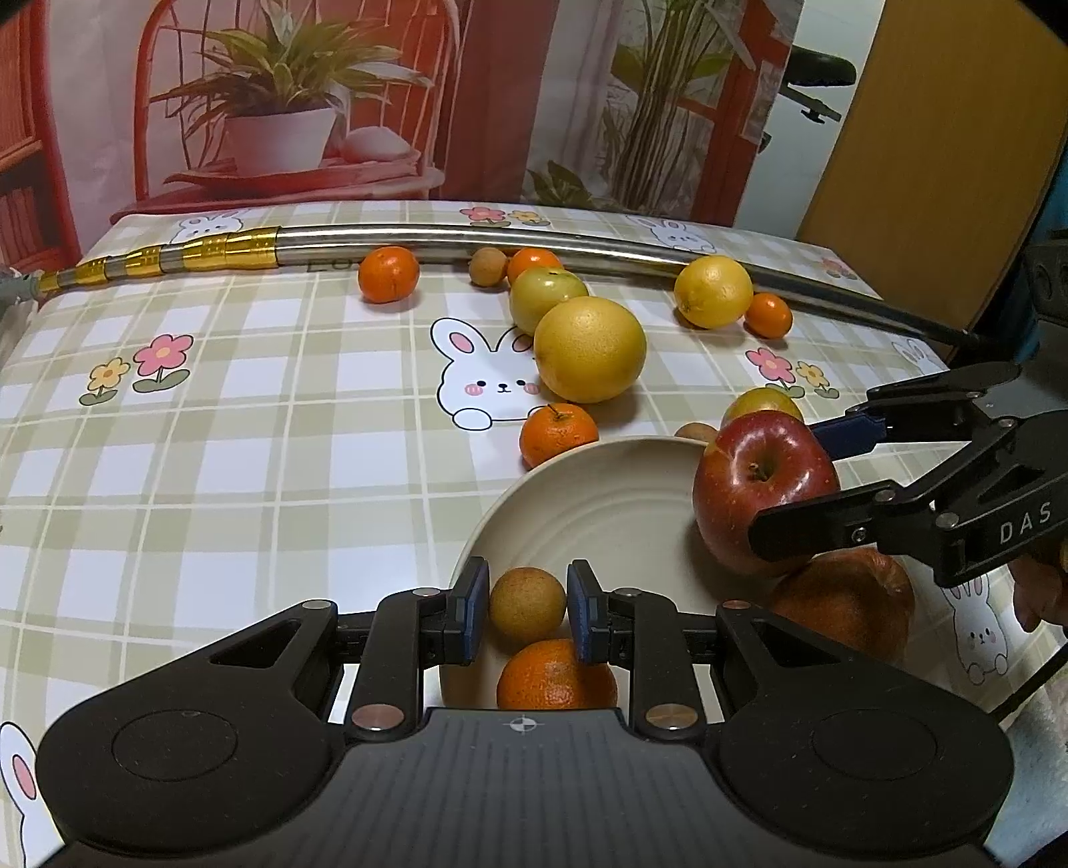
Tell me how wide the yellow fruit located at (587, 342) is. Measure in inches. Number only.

2.2

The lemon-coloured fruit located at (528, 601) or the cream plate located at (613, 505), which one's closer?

lemon-coloured fruit

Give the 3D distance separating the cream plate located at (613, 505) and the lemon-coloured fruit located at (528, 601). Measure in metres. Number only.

0.081

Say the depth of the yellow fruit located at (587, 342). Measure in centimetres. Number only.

23.2

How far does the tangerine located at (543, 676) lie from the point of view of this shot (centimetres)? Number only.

13.0

